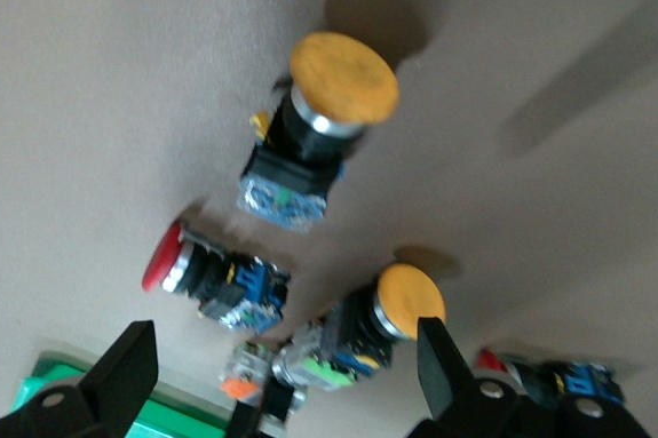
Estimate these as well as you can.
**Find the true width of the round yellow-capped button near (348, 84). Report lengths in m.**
0.037

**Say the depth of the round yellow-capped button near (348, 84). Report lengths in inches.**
5.5

